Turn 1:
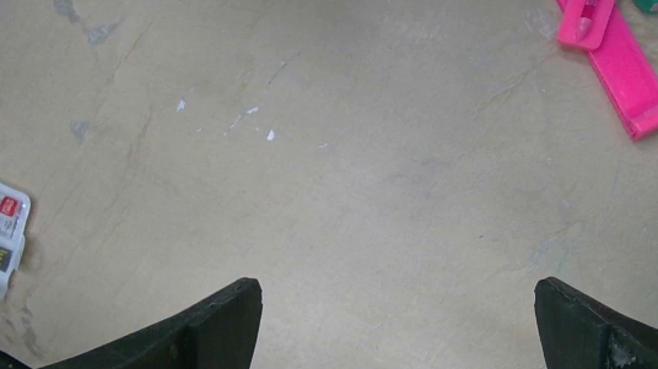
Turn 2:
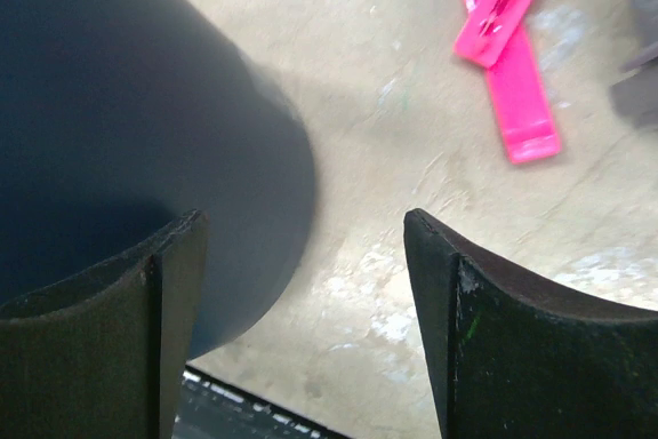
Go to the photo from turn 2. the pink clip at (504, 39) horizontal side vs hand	Right.
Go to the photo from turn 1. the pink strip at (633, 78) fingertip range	20 cm.
